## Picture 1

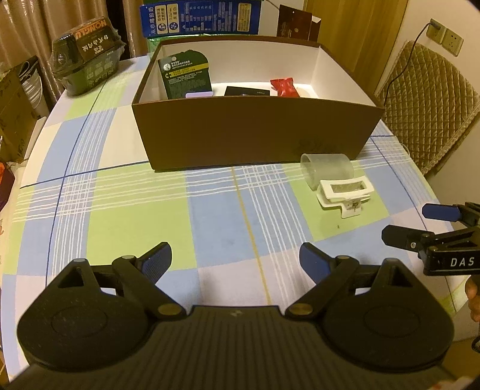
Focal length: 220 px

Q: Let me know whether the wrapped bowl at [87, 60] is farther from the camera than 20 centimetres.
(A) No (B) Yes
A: B
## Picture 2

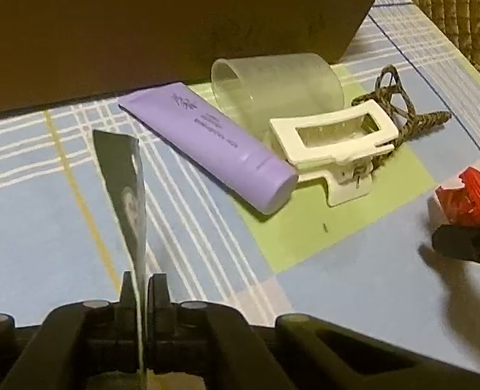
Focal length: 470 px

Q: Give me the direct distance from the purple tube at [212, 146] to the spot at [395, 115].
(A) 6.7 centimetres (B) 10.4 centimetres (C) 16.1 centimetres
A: C
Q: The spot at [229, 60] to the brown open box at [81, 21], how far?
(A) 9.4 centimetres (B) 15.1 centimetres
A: A
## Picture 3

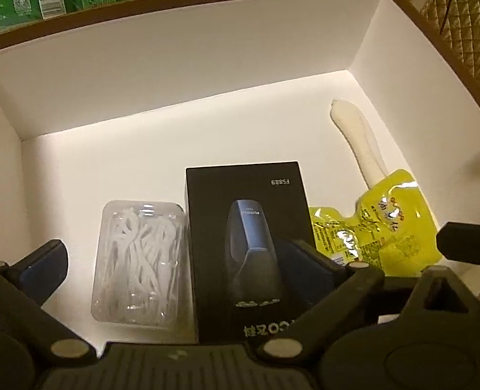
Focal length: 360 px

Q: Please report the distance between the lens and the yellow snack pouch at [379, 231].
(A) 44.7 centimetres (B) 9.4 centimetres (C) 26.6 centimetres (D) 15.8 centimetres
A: C
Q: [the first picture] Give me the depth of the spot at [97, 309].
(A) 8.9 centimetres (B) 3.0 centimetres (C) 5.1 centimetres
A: C
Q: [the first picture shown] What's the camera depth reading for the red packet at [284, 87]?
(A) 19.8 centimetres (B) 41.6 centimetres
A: B
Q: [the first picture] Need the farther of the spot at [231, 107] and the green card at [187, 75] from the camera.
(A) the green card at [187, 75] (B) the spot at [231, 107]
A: A
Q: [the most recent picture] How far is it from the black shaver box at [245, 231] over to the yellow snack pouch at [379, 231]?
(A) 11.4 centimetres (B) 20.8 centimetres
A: A
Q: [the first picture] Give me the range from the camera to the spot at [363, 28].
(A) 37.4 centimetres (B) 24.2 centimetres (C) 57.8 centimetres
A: C
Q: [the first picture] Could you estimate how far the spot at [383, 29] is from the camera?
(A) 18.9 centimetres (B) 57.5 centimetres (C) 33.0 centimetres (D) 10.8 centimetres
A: B
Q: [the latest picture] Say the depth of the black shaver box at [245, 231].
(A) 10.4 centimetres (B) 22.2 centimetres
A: B
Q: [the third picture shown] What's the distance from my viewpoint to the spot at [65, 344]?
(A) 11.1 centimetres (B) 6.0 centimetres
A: B
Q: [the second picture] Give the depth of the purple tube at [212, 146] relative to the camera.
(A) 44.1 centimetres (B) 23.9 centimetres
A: B
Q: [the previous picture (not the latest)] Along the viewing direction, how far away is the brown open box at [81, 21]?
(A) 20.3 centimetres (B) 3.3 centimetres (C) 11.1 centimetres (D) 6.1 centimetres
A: A
